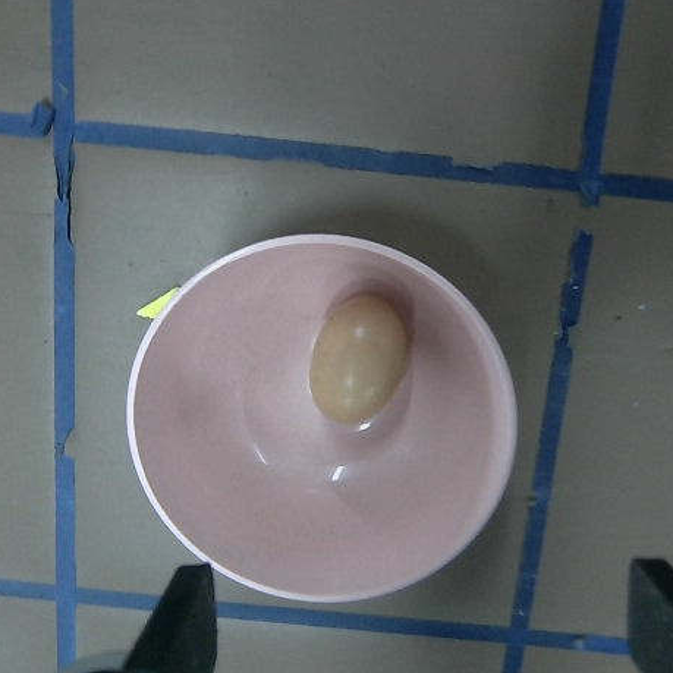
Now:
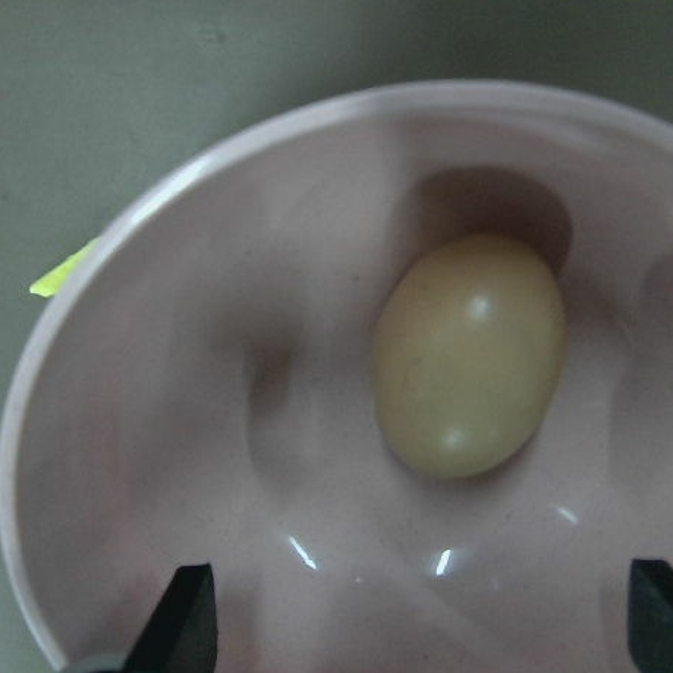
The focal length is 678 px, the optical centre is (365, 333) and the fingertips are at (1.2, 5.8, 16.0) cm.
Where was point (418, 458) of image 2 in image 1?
[329, 412]
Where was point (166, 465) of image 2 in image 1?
[200, 407]
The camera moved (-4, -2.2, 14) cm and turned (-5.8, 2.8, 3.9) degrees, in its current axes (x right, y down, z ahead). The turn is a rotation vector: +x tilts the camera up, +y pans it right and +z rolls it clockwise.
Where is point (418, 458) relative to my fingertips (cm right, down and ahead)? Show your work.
In image 1: (329, 412)
Lens distortion: small
Corrected for the turn = (329, 412) rotated by (5.8, -2.8, -3.9) degrees = (299, 347)
Disparity in x = 299 - 418 = -119 px
Pixels from centre = 299 - 365 = -66 px
Depth = (focal length · move right - pixels from centre · move ahead) / disparity = (678 · (-4) - (-66) · 14) / (-119) = (-2712 - (-924)) / (-119) = -1788 / (-119) = 15.0 cm
Right of the camera = (x - centre x) · depth / focal length = (418 - 365) · 15.0 / 678 = 1.2 cm
Down from the camera = (y - centre y) · depth / focal length = (458 - 333) · 15.0 / 678 = 2.8 cm
Offset = (right, down, depth) - fingertips = (1.2, 2.8, 15.0) - (1.2, 5.8, 16.0) = (0.0, -3.0, -1.0) cm
If I closed now, would that point be between the fingertips? no
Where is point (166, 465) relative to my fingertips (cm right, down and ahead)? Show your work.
In image 1: (200, 407)
Lens distortion: small
Corrected for the turn = (200, 407) rotated by (5.8, -2.8, -3.9) degrees = (169, 351)
Disparity in y = 351 - 465 = -114 px
Pixels from centre = 351 - 333 = 18 px
Depth = (focal length · move down - pixels from centre · move ahead) / disparity = (678 · (-2.2) - 18 · 14) / (-114) = (-1491.6 - 252) / (-114) = -1743.6 / (-114) = 15.3 cm
Right of the camera = (x - centre x) · depth / focal length = (166 - 365) · 15.3 / 678 = -4.5 cm
Down from the camera = (y - centre y) · depth / focal length = (465 - 333) · 15.3 / 678 = 3.0 cm
Offset = (right, down, depth) - fingertips = (-4.5, 3.0, 15.3) - (1.2, 5.8, 16.0) = (-5.7, -2.8, -0.7) cm
If I closed now, would that point be between the fingertips? no
